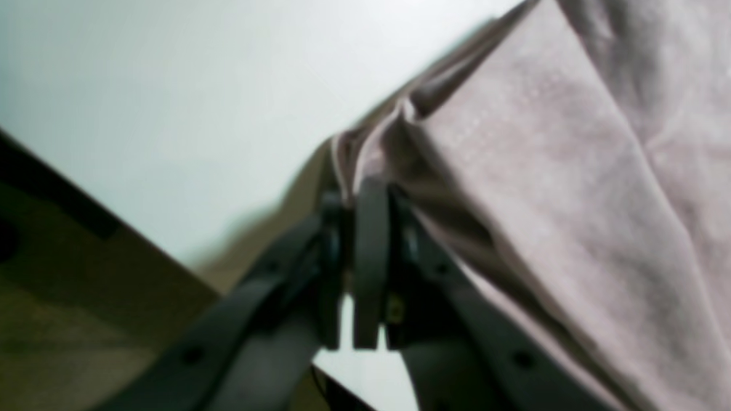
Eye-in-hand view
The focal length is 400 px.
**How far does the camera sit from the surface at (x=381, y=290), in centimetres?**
9.8 centimetres

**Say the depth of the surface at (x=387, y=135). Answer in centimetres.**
14.0 centimetres

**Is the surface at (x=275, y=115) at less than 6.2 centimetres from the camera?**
nope

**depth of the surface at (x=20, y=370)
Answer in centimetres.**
74.2 centimetres

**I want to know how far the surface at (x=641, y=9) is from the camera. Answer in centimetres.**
16.9 centimetres

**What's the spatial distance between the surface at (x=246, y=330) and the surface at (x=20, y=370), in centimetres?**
99.7 centimetres

